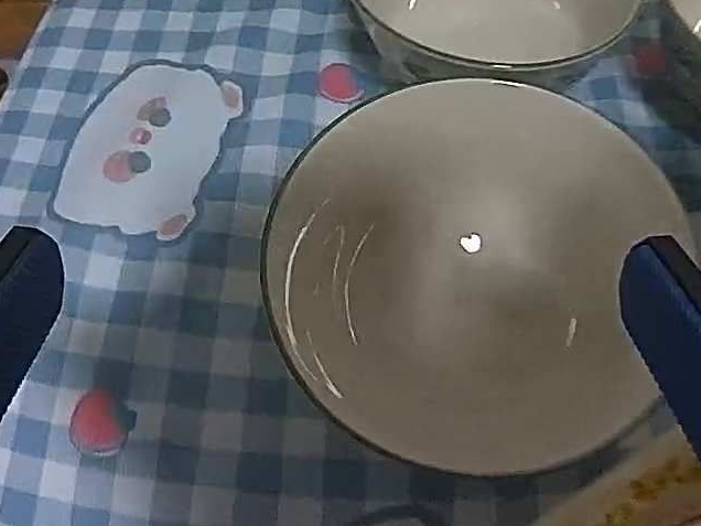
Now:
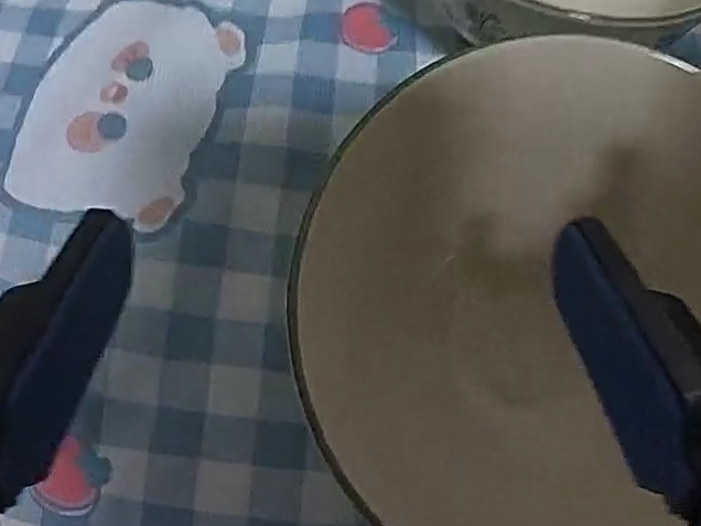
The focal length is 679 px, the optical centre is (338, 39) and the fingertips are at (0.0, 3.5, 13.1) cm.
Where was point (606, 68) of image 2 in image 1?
[497, 104]
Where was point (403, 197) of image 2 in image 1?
[343, 199]
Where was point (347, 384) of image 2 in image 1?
[314, 345]
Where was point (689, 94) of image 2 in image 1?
[564, 120]
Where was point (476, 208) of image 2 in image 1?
[401, 213]
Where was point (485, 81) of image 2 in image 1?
[396, 118]
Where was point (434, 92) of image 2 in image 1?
[356, 127]
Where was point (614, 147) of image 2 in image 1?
[508, 164]
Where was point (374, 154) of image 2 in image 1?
[314, 177]
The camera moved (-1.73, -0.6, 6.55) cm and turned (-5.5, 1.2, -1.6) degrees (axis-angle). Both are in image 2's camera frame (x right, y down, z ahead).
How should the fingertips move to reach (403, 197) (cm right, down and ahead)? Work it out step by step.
Same point in image 1: (343, 199)
Lens distortion: small
With the camera's turn undone = (343, 199) rotated by (5.5, -1.2, 1.6) degrees = (325, 131)
Parallax in x = 325 − 403 = -78 px
Pixels from centre = 325 − 338 = -13 px
Depth = (focal length × move right − pixels from centre × move ahead) / parallax = (679 × (-1.73) − (-13) × 6.55) / (-78) = (-1174.67 − (-85.15)) / (-78) = -1089.52 / (-78) = 14.0 cm
Right of the camera = (x − centre x) × depth / focal length = (403 − 338) × 14.0 / 679 = 1.3 cm
Down from the camera = (y − centre y) × depth / focal length = (197 − 39) × 14.0 / 679 = 3.3 cm
From the fingertips = (right, down, depth) − fingertips = (1.3, 3.3, 14.0) − (0.0, 3.5, 13.1) = (1.3, -0.2, 0.9) cm
Would closing now pinch that exact spot? maybe
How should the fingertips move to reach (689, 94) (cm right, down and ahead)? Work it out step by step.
Same point in image 1: (564, 120)
Lens distortion: too large to triangulate
Depth by eye ≈ 15.0 cm
Right of the camera ≈ 8.6 cm
Down from the camera ≈ 1.3 cm
From the fingertips = (right, down, depth) − fingertips = (8.6, 1.3, 15.0) − (0.0, 3.5, 13.1) = (8.6, -2.2, 1.9) cm
Would closing now pinch that exact spot? no
